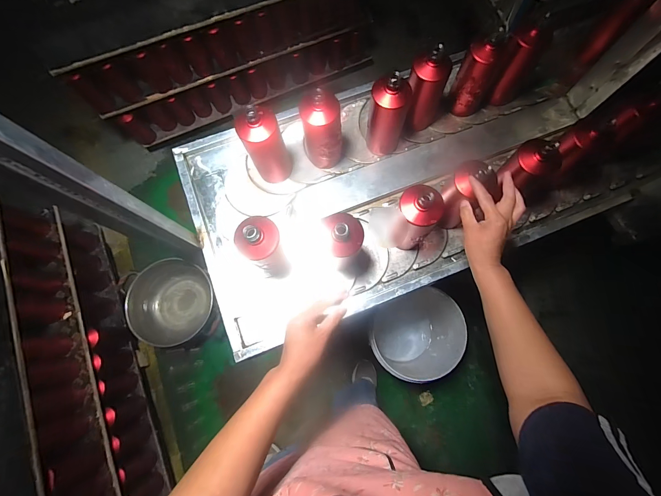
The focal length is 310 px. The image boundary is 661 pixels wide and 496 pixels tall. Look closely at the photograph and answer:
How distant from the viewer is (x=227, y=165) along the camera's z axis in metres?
0.798

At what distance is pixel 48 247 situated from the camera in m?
1.075

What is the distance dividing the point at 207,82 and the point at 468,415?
172.2 centimetres

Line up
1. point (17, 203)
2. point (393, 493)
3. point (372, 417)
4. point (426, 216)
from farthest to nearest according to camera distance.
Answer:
point (17, 203) > point (372, 417) > point (426, 216) > point (393, 493)

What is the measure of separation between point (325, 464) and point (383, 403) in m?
0.889

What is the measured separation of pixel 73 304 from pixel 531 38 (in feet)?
4.880

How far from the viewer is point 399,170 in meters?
0.746

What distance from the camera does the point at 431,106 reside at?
713 millimetres

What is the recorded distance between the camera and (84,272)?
128.2 cm

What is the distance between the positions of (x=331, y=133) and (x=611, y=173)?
0.691 meters

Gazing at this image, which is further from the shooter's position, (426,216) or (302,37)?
(302,37)

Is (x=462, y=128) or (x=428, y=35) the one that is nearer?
(x=462, y=128)

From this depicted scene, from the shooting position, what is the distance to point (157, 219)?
1.858ft

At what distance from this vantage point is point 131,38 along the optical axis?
3.527 ft

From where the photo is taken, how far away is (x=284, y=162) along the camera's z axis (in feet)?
2.383

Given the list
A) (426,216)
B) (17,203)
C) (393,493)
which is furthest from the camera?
(17,203)

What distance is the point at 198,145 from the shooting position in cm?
80.1

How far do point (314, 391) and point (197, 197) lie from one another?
0.876 metres

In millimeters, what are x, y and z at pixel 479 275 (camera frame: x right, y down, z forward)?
(235, 43, 480)

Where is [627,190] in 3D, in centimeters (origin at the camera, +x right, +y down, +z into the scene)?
(70.8, -13.7, 71.1)

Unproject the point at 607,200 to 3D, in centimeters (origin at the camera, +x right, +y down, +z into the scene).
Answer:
(66.9, -11.4, 72.2)

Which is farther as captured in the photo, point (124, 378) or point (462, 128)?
point (124, 378)

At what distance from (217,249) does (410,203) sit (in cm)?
45.1
